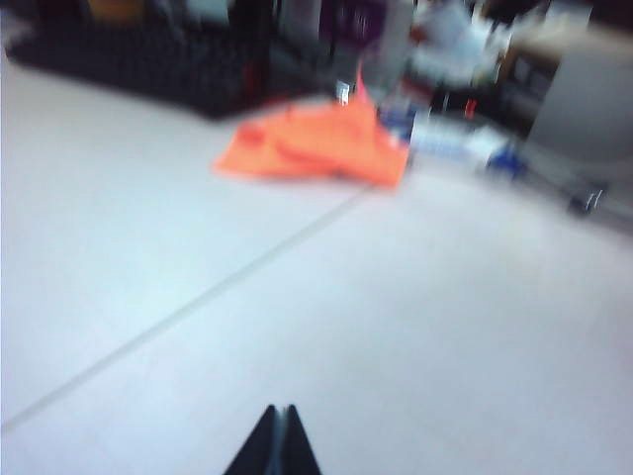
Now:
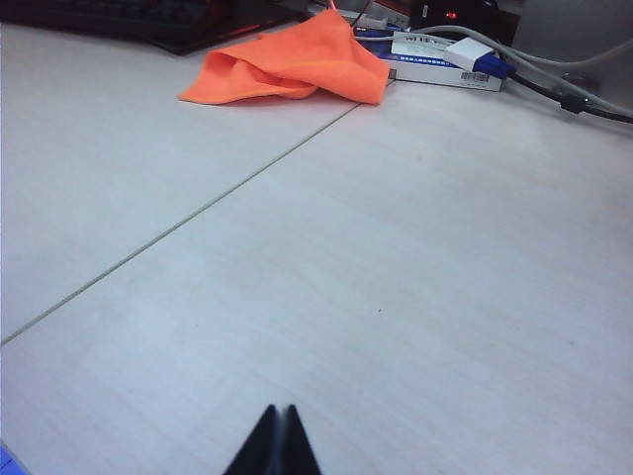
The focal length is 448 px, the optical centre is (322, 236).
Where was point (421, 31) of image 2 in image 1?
[442, 114]
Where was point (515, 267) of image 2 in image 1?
[511, 374]
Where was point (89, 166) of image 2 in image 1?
[124, 233]
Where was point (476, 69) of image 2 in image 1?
[491, 159]
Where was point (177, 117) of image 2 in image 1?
[208, 187]
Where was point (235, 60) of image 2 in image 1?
[266, 136]
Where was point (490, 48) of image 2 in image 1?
[506, 139]
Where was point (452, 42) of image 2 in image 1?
[470, 128]
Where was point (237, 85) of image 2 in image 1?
[266, 160]
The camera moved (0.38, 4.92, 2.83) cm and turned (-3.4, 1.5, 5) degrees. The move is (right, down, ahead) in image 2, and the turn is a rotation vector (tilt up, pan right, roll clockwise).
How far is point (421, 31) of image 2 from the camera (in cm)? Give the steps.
In image 1: (442, 114)
Lens distortion: small
Without the rotation = (442, 114) rotated by (3.4, -1.5, -5) degrees = (419, 76)
Parallax in y = 76 - 31 = 45 px
Pixels from centre = 76 - 236 = -160 px
Depth = (focal length * move down - pixels from centre * move ahead) / parallax = (448 * 4.92 - (-160) * 2.83) / 45 = (2204.16 - (-452.8)) / 45 = 2656.96 / 45 = 59.0 cm
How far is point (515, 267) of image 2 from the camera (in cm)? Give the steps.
In image 1: (511, 374)
Lens distortion: small
Without the rotation = (511, 374) rotated by (3.4, -1.5, -5) degrees = (504, 328)
Parallax in y = 328 - 267 = 61 px
Pixels from centre = 328 - 236 = 92 px
Depth = (focal length * move down - pixels from centre * move ahead) / parallax = (448 * 4.92 - 92 * 2.83) / 61 = (2204.16 - 260.36) / 61 = 1943.8 / 61 = 31.9 cm
